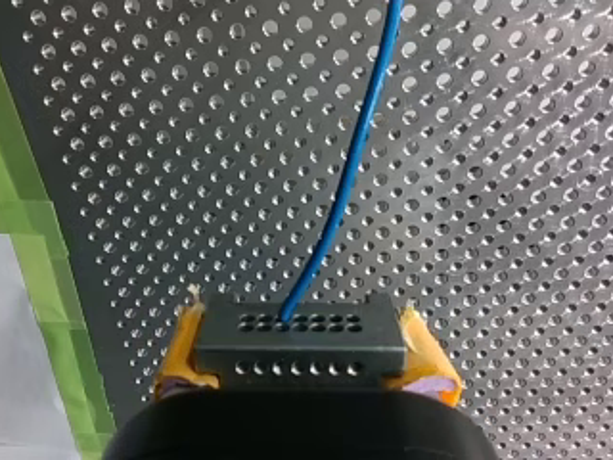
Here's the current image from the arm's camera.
> Which is farther from the spot the photo was taken from, pixel (x=113, y=393) or pixel (x=414, y=229)?
pixel (x=113, y=393)
> Compare pixel (x=395, y=146) with pixel (x=58, y=378): which one is closer to the camera?
pixel (x=395, y=146)
> how far between pixel (x=571, y=206) and pixel (x=113, y=393)
Give it in m.
about 0.392 m
> Estimate how far from the lens pixel (x=571, y=206) is. Give it in m.
about 0.383 m
> Pixel (x=98, y=20) is how far from the camera? Give it in m.
about 0.347 m
